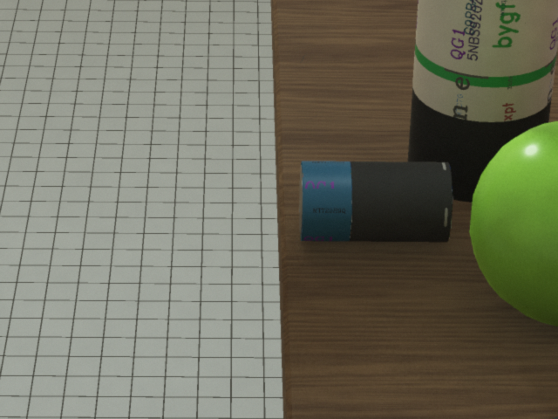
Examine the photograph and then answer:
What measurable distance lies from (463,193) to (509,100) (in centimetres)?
4.8

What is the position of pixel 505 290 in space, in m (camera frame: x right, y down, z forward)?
(0.086, 0.031, 0.715)

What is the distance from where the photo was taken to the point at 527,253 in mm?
698

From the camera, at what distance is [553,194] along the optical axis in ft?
2.274

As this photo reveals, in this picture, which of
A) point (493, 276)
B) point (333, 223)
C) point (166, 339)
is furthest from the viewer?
point (166, 339)

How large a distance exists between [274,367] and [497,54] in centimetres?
145.8

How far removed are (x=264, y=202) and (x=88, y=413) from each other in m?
0.494

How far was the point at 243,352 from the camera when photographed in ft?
7.326

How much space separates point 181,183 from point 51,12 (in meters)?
0.559

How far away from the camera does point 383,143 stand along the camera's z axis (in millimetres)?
854

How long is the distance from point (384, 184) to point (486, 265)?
0.222ft

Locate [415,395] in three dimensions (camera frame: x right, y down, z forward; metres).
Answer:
(0.050, 0.069, 0.698)

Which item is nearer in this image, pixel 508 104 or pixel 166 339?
pixel 508 104

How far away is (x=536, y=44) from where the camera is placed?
77.8 cm

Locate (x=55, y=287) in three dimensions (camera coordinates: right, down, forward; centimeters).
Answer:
(-27.7, 9.6, 233.8)

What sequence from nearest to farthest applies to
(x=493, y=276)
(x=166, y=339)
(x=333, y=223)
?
1. (x=493, y=276)
2. (x=333, y=223)
3. (x=166, y=339)

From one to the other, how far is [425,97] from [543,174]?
4.50 inches

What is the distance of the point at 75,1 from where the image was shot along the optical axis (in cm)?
301.8

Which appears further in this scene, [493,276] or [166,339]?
[166,339]

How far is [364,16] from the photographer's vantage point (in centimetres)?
96.3

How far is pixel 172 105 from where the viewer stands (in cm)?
273.7

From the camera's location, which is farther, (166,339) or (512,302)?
(166,339)

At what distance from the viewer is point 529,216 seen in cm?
69.6
